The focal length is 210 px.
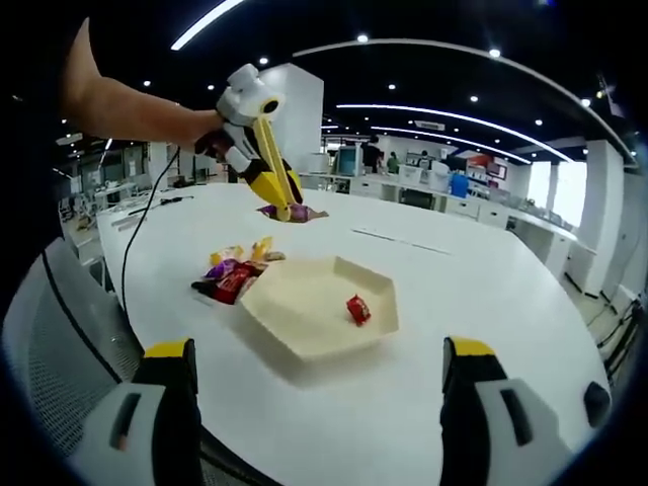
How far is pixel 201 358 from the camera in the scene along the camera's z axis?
0.626 feet

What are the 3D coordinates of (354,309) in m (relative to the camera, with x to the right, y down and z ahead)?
(0.045, 0.079, 0.263)

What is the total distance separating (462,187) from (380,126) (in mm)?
4635

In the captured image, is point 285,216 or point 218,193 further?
point 218,193

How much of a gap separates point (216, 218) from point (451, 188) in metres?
2.457

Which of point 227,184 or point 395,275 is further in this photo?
point 227,184

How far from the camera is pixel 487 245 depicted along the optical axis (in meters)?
0.587

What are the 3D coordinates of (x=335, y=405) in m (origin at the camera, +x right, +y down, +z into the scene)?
(0.015, 0.148, 0.159)

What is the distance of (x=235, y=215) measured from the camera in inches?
28.93

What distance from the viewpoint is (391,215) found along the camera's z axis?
32.95 inches

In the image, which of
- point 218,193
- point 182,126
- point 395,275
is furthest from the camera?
point 218,193

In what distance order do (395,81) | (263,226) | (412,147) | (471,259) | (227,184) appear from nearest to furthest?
(471,259), (263,226), (227,184), (395,81), (412,147)

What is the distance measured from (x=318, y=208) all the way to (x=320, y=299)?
61.2 centimetres

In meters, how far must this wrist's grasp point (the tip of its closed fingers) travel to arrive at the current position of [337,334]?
0.128

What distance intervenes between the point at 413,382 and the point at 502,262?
0.536 metres

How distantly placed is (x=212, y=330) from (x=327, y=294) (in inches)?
7.03

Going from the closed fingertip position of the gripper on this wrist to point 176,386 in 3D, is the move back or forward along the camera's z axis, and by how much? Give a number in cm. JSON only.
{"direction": "back", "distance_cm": 7.0}

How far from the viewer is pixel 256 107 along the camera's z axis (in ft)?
0.696

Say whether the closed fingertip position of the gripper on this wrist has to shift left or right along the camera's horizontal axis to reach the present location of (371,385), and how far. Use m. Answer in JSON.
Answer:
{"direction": "right", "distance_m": 0.041}

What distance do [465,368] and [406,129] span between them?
22.935ft

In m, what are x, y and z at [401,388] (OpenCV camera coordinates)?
(0.084, 0.145, 0.173)

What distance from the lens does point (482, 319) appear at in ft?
0.851

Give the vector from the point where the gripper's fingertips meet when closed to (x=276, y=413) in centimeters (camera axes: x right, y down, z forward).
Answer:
(-5.0, 9.5, 1.9)

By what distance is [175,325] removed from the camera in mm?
229

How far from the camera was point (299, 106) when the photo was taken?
271.4 cm

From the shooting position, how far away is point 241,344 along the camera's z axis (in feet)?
0.729

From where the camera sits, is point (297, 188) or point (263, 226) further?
point (263, 226)
